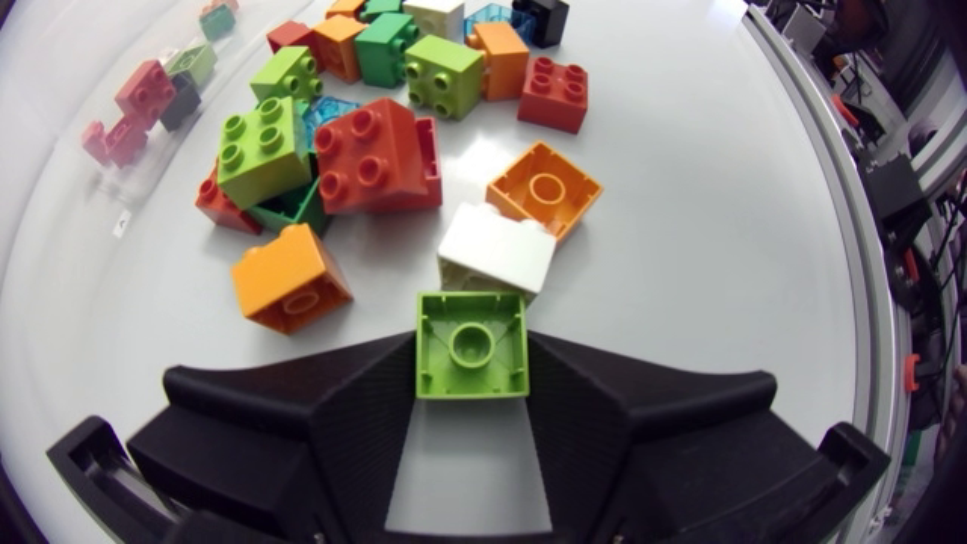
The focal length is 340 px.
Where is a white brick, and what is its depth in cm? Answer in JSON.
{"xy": [496, 250], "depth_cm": 9.8}
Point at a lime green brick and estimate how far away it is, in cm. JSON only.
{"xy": [473, 345], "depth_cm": 10.6}
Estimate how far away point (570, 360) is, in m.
0.067
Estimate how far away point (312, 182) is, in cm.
12.2
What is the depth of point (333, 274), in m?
0.102
